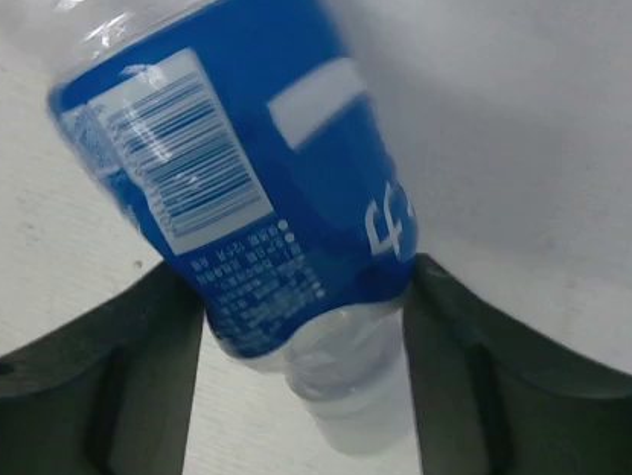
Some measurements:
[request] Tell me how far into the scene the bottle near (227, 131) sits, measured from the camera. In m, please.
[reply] 0.103
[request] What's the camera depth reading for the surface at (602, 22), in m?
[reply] 0.143
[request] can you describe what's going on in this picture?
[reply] a clear plastic bottle with a blue label is between the dark fingers of a gripper, over a pale, lightly speckled surface. the label has a barcode and some white print on it, and the bottle is tilted in the view.
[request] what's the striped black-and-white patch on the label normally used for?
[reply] scanning the product at checkout
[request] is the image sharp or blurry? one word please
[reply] blurry
